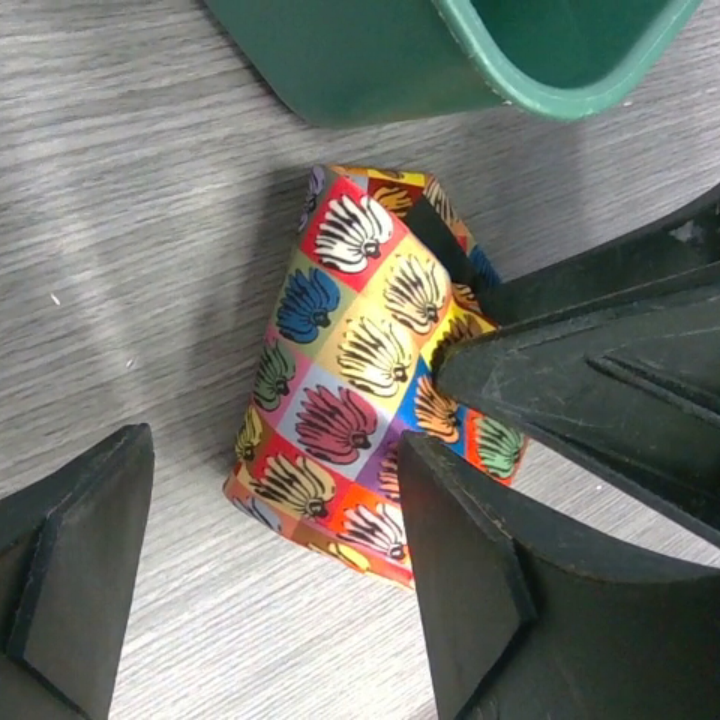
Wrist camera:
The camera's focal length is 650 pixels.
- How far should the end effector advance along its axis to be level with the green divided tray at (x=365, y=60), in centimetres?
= 4.7
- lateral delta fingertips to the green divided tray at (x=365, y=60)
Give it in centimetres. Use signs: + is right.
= 2.0
